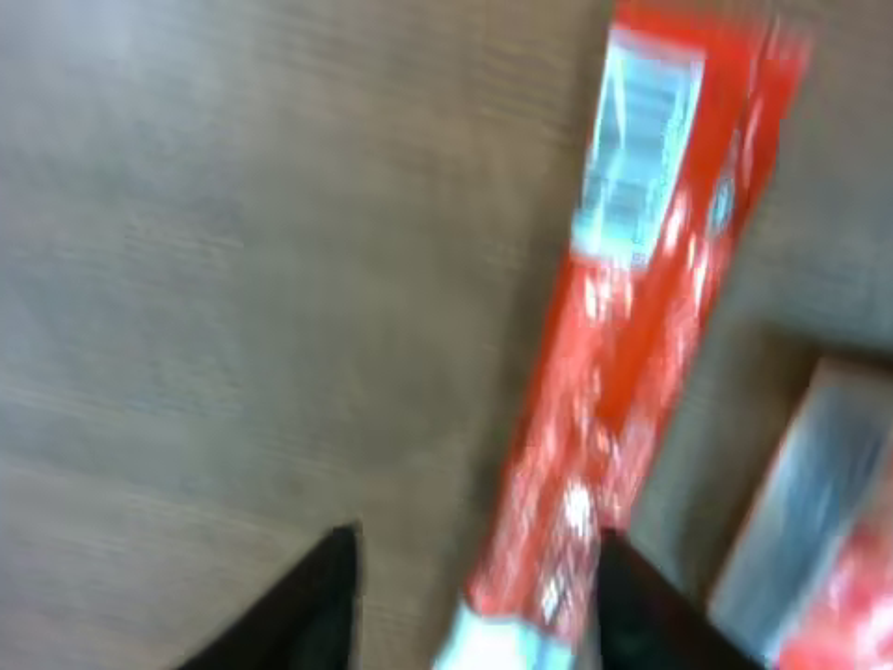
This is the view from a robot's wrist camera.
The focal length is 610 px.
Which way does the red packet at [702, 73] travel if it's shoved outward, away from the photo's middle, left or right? right
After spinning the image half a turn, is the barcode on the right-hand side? no
